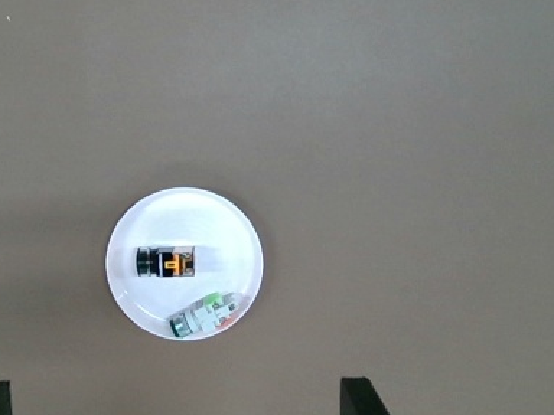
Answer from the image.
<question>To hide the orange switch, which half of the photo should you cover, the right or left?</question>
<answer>Left.</answer>
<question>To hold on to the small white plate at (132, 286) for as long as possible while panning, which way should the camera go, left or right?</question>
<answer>Left.</answer>
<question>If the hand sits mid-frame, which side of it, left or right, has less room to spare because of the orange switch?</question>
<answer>Left.</answer>
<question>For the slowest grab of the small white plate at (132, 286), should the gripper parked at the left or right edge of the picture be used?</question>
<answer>Right.</answer>
